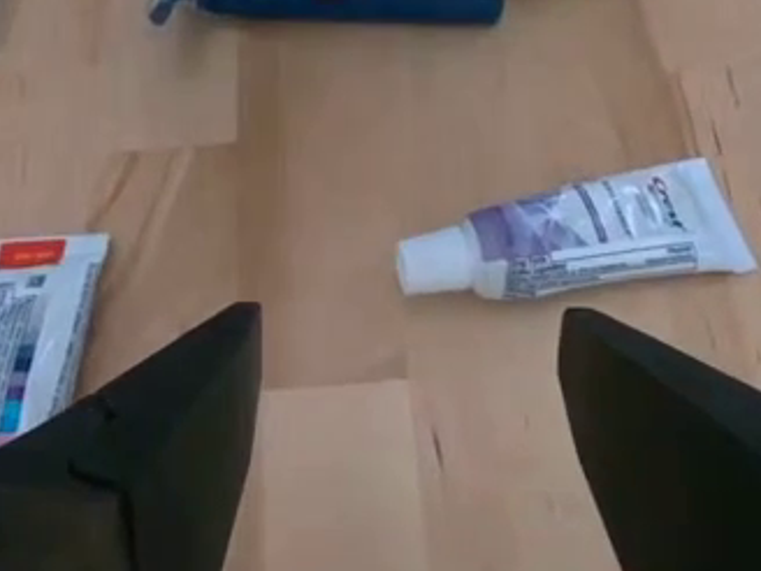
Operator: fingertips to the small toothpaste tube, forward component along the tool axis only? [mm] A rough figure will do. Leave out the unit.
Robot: 91
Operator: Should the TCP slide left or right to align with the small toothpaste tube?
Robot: right
